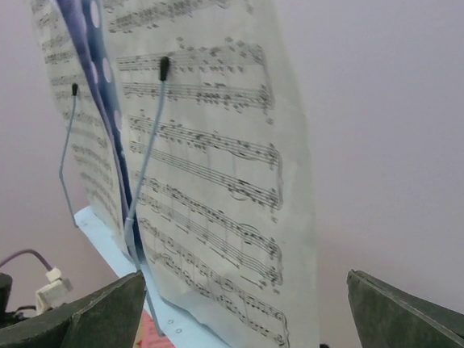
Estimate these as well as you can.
left or right from the gripper to the white page at (227, 203)	Left
the white page at (227, 203) forward separation from fingertips along the approach axis	0.056 m
